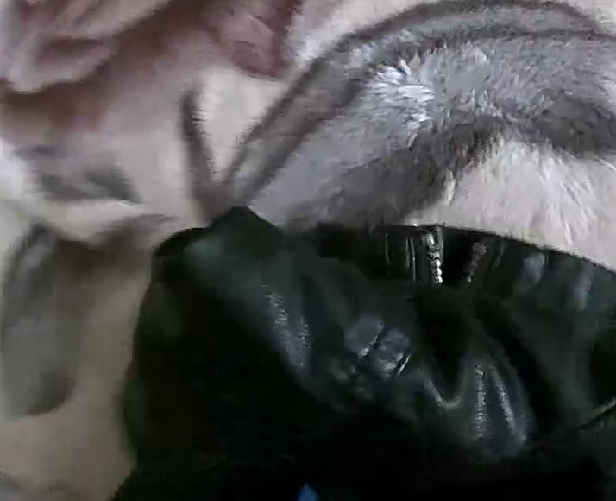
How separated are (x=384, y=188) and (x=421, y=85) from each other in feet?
0.163

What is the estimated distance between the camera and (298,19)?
0.266 meters

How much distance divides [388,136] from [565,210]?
0.085m

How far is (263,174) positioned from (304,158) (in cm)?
2.6

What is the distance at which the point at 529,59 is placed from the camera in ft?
0.643

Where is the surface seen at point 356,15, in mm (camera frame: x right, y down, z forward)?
(18, -118, 246)

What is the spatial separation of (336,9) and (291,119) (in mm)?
62

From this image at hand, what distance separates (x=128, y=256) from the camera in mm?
329

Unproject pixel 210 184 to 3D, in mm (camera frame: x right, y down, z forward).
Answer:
(-55, -38, 292)

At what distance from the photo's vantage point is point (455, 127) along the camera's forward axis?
0.701ft

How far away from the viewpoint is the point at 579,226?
0.183 metres

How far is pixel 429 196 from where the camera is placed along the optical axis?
0.717ft

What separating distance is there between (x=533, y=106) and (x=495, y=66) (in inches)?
0.98

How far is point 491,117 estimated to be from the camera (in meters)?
0.205

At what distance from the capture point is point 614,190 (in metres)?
0.175

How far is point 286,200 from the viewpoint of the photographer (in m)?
0.261

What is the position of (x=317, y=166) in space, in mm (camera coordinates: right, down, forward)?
(4, -40, 252)
